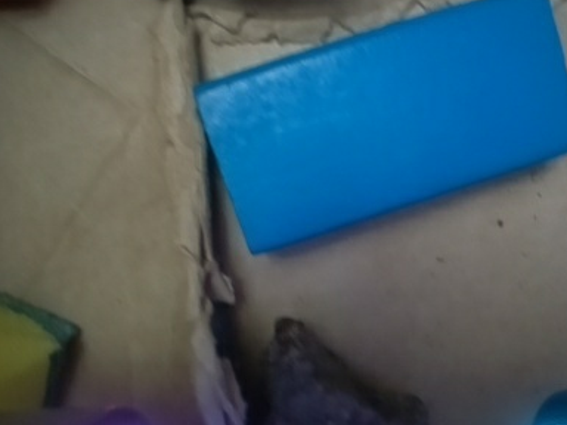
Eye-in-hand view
What is the distance between the spot at pixel [423, 95] and the spot at pixel [563, 301], measured point to point (m)?
=> approx. 0.053 m
Please compute the straight-line distance between the spot at pixel [14, 365] and the spot at pixel [172, 232]. Give it in m.
=> approx. 0.035 m
What's the depth of the spot at pixel [172, 232] in this frame (m)?
=> approx. 0.095 m
The spot at pixel [423, 95] — depth (m)?
=> approx. 0.081 m
